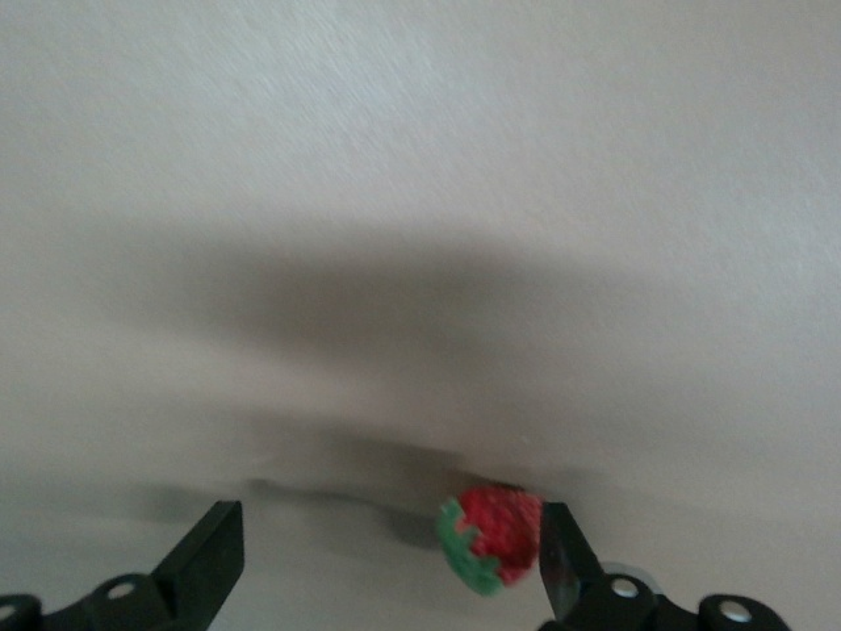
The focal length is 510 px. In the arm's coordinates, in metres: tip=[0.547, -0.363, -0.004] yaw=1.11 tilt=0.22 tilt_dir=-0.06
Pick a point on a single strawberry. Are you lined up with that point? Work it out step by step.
Single strawberry: pixel (490, 537)
Going straight down, the gripper lands at: (392, 510)
Error right in the picture: about 0.027 m
Error up in the picture: about 0.003 m
Picture right, in the arm's axes = (cos(yaw), sin(yaw)) = (cos(1.11), sin(1.11)) = (0.445, 0.896)
Picture up, in the arm's axes = (-sin(yaw), cos(yaw)) = (-0.896, 0.445)
Move = error right * picture right + error up * picture up = 0.027 * (0.445, 0.896) + 0.003 * (-0.896, 0.445) = (0.009, 0.026) m
Goal = tip + move = (0.547, -0.363) + (0.009, 0.026) = (0.556, -0.337) m
Distance to move = sqrt(0.009^2 + 0.026^2) = 0.028 m
Lined up (within 0.02 m)? 0.028 >= 0.02, so no
